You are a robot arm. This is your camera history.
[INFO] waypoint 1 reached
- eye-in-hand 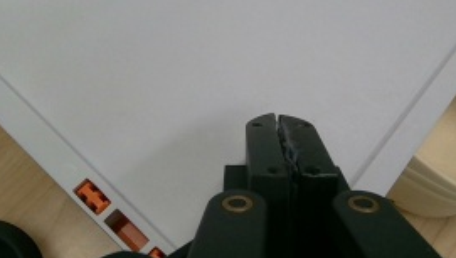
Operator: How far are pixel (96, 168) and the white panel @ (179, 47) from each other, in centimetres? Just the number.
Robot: 4.7
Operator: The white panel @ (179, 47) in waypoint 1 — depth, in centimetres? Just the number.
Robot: 12.4
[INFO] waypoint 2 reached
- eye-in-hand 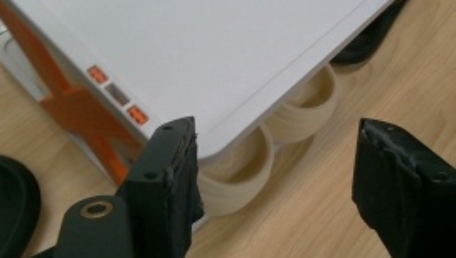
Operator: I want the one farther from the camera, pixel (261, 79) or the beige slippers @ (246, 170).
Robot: beige slippers @ (246, 170)
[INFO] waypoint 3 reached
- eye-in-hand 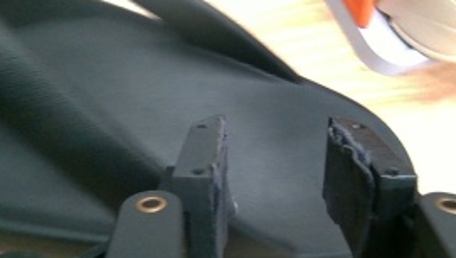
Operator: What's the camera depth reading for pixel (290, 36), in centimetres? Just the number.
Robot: 22.0
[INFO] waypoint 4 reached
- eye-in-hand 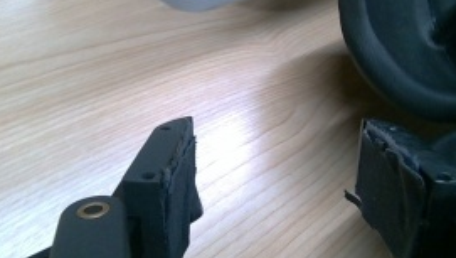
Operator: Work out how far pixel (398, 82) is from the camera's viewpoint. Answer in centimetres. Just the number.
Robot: 17.2
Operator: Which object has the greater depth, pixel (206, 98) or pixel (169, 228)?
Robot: pixel (206, 98)
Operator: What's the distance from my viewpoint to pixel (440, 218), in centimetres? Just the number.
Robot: 7.2
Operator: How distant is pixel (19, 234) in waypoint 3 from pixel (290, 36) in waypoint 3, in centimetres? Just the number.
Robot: 17.1
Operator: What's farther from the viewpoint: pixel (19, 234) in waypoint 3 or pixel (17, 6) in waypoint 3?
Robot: pixel (17, 6) in waypoint 3
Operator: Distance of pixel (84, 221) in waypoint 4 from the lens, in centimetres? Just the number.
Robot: 6.8
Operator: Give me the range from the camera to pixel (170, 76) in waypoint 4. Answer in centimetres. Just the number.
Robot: 20.5
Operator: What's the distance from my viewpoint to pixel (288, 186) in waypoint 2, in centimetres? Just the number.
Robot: 33.8
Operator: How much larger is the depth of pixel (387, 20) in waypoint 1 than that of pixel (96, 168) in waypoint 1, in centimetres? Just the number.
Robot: 3.3
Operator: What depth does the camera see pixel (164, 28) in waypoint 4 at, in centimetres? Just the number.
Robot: 21.9
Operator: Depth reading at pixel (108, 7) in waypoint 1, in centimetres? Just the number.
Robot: 12.7
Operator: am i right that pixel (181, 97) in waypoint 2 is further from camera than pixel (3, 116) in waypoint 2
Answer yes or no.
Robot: No
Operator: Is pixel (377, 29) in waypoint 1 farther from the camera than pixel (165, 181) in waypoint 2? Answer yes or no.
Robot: Yes
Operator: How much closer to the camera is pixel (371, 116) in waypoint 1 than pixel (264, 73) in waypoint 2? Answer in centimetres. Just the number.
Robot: 6.0
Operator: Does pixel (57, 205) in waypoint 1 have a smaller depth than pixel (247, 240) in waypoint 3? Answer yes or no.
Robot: No
